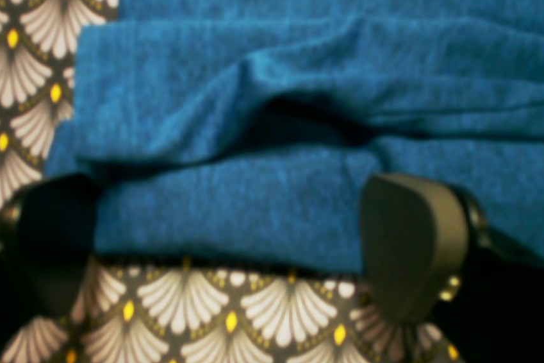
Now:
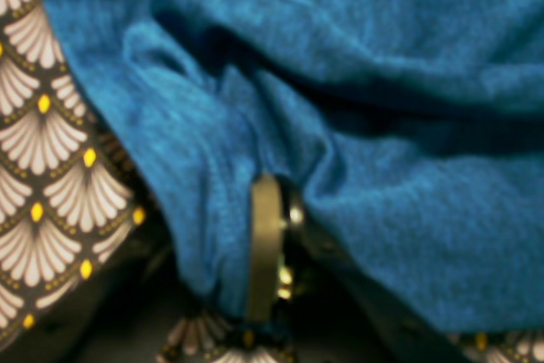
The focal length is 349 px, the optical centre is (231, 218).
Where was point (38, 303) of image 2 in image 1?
hidden
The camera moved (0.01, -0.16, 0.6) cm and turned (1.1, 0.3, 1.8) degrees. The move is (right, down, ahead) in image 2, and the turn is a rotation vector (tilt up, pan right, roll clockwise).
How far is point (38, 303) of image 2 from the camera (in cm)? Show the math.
In image 1: hidden, so can't triangulate
Depth by eye ≈ 12.3 cm
